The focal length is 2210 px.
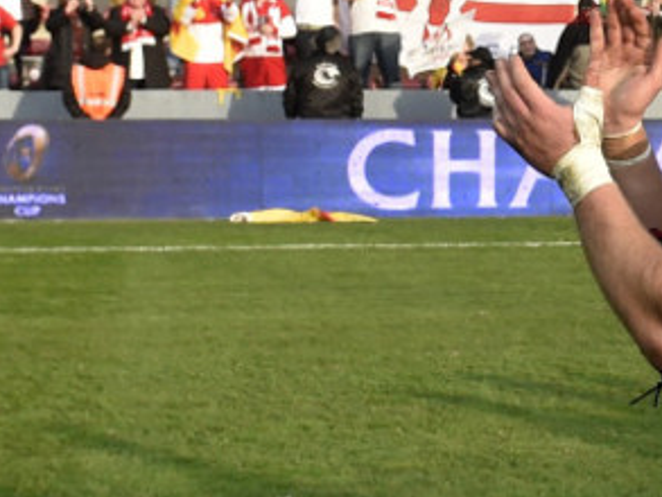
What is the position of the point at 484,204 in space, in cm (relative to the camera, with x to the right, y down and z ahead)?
(155, -44, 2223)

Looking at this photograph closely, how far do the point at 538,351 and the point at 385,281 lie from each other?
3728 millimetres

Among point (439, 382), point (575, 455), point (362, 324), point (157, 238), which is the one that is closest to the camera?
point (575, 455)

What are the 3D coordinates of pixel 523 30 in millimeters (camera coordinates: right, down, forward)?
(2205, -2503, 25329)

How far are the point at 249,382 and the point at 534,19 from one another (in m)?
14.9

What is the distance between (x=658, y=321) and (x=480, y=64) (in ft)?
67.7

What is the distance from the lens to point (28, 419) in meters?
10.1

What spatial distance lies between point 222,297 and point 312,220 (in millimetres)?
6578

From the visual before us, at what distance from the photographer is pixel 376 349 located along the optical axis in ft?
40.5

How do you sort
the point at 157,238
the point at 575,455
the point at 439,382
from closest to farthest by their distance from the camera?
the point at 575,455 → the point at 439,382 → the point at 157,238

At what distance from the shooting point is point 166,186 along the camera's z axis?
21.8 meters

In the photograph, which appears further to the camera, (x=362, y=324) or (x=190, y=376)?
(x=362, y=324)

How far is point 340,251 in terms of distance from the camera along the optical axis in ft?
59.7

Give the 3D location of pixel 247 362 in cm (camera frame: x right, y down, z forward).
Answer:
(-45, 61, 1183)

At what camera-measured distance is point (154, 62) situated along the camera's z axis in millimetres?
24082

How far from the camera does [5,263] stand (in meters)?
17.2

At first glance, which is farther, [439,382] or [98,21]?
[98,21]

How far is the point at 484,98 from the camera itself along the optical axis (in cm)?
2322

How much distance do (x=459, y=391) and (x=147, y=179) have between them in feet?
36.8

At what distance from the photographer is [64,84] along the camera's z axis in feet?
75.9

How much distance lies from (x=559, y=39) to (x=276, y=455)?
625 inches

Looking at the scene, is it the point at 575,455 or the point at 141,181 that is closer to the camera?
the point at 575,455

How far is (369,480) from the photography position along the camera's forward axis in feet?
28.3
